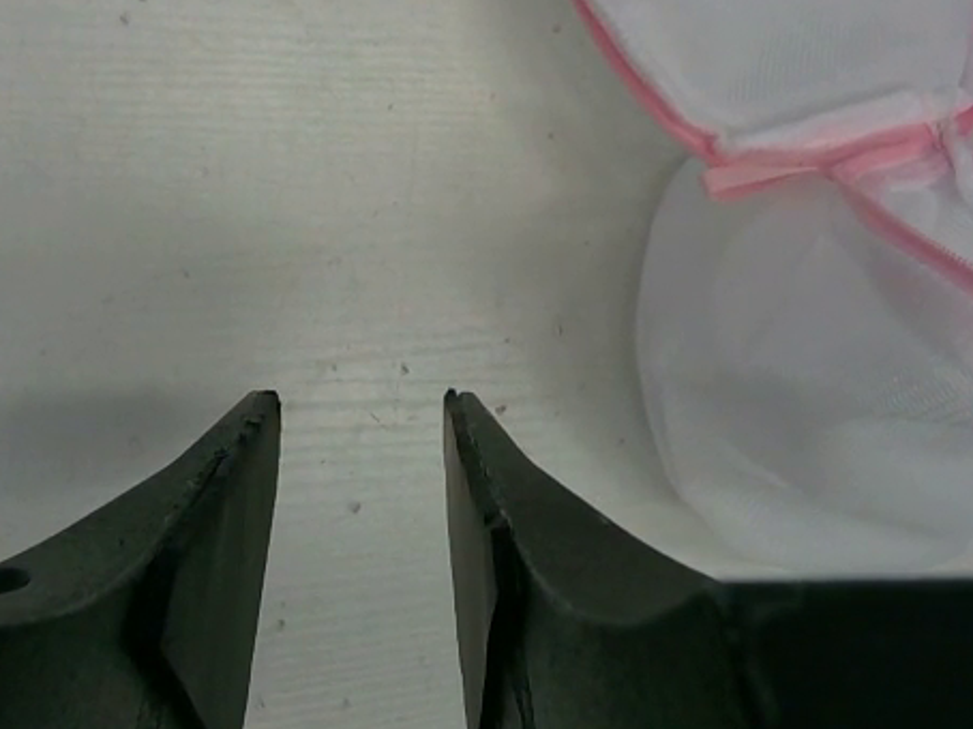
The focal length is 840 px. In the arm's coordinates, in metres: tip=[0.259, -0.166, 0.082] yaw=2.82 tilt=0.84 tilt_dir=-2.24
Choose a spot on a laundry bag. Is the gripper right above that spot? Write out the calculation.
Laundry bag: pixel (864, 294)
Spot straight below the gripper: (285, 347)
Gap right in the picture ≈ 0.096 m
Gap up in the picture ≈ 0.018 m
Picture right, in the arm's axes = (cos(yaw), sin(yaw)) = (cos(2.82), sin(2.82)) = (-0.949, 0.316)
Picture up, in the arm's axes = (-sin(yaw), cos(yaw)) = (-0.316, -0.949)
Move = gap right × picture right + gap up × picture up = 0.096 × (-0.949, 0.316) + 0.018 × (-0.316, -0.949) = (-0.097, 0.013) m
New position = tip + move = (0.259, -0.166) + (-0.097, 0.013) = (0.162, -0.153) m
Distance to move = √((-0.097)² + 0.013²) = 0.098 m
Lined up (within 0.02 m)? 0.098 ≥ 0.02, so no
